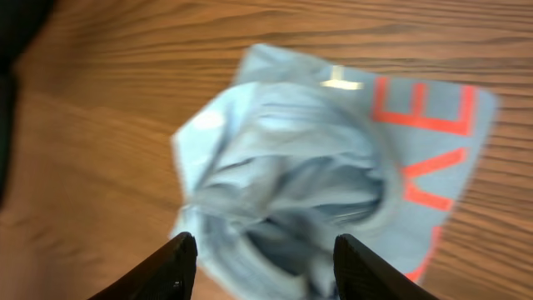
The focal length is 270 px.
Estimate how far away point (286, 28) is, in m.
0.227
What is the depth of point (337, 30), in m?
0.215
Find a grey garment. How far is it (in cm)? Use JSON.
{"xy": [291, 163], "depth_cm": 20.4}
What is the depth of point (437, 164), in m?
0.186
